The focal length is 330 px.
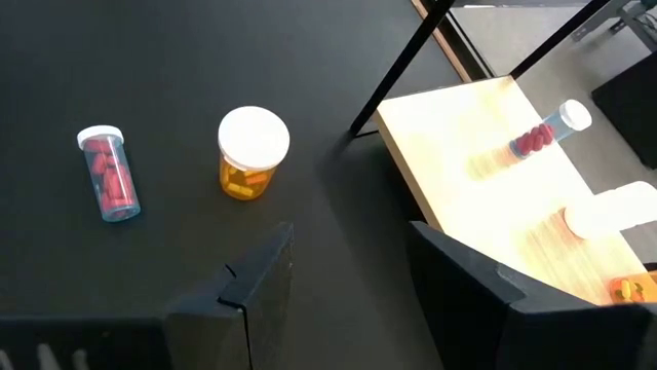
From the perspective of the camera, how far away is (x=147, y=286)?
217mm

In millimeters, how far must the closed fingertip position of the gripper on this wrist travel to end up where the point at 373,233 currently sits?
182

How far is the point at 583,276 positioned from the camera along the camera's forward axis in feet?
0.94

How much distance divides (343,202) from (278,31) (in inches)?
7.73

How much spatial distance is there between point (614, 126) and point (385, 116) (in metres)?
2.47

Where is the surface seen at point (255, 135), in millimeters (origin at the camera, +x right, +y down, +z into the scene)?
(-45, -31, 212)

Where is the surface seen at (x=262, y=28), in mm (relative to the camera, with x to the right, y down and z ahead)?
(-66, -161, 343)

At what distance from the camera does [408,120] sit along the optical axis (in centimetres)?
29.4

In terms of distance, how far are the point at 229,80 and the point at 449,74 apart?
267 millimetres

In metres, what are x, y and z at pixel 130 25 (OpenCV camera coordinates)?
(-0.174, -0.141, 0.294)

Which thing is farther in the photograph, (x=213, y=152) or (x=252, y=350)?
(x=213, y=152)

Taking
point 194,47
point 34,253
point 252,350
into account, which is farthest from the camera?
point 194,47

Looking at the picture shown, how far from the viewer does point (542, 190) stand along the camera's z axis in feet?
1.03

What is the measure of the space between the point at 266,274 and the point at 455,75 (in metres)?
0.41

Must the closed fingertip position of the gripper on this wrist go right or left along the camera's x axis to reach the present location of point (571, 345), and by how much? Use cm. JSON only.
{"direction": "right", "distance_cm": 2.3}

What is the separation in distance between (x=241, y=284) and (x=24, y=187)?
236mm

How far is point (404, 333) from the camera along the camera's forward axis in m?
0.26

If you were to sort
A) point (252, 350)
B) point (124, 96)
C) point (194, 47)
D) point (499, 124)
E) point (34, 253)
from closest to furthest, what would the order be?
point (252, 350)
point (34, 253)
point (124, 96)
point (194, 47)
point (499, 124)

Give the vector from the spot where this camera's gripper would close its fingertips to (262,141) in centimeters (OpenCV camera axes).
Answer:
(-5.1, -4.6, 10.3)

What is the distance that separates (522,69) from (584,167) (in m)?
1.84

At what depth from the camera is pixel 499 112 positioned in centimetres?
34.1

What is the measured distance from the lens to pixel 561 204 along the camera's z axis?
0.31m

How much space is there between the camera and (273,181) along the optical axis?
277 millimetres

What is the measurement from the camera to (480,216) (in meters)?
0.28

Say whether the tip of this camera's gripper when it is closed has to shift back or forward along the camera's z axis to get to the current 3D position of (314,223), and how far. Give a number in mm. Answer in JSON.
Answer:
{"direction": "forward", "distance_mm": 164}

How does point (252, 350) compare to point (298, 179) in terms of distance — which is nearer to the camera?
point (252, 350)

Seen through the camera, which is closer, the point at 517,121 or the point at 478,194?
the point at 478,194
